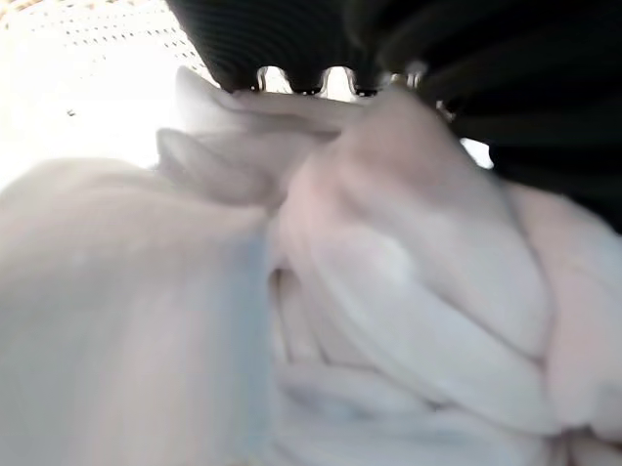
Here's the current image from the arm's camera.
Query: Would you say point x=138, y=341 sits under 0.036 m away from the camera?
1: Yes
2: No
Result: 2
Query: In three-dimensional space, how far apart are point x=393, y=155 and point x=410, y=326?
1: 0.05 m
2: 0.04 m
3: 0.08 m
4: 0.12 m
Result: 2
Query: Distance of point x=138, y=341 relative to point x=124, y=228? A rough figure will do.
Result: 0.03 m.
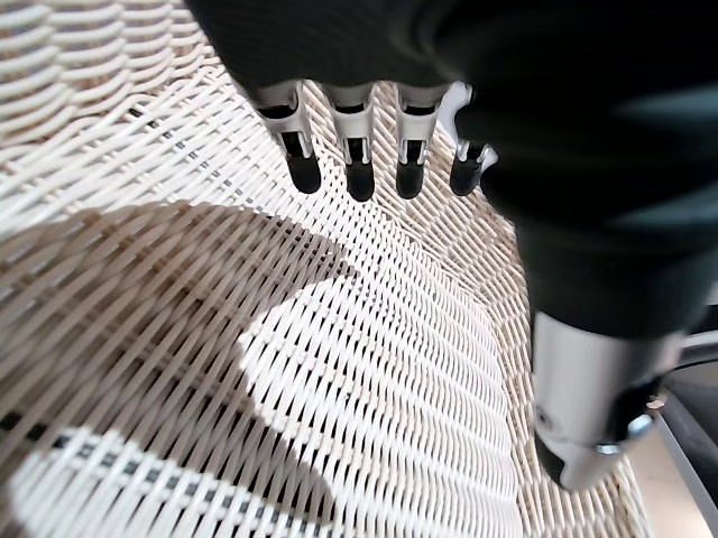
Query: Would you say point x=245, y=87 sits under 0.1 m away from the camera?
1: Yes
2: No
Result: 1
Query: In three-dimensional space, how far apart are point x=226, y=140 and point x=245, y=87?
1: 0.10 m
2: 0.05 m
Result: 1
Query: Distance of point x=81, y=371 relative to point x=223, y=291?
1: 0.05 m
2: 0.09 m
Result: 1
